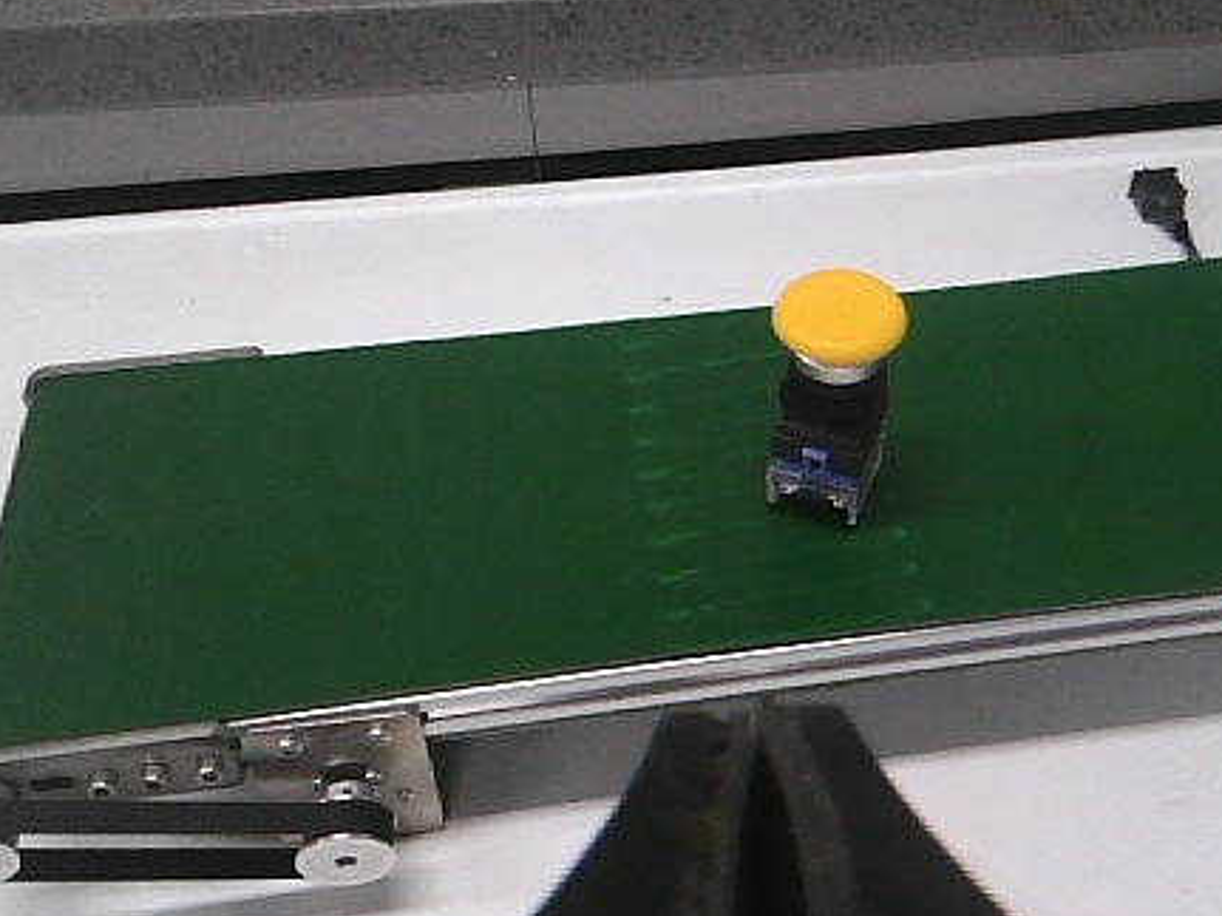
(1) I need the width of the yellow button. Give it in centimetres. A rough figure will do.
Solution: 4 centimetres.
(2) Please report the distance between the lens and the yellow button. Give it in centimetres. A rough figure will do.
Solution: 38 centimetres.
